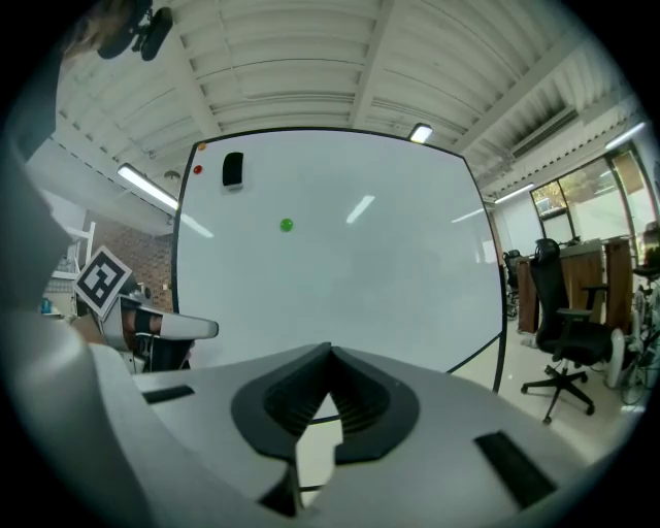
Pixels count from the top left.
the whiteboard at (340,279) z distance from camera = 14.8 in.
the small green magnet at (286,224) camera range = 14.7 in.
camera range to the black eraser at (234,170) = 13.5 in.
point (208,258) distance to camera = 13.1 in.
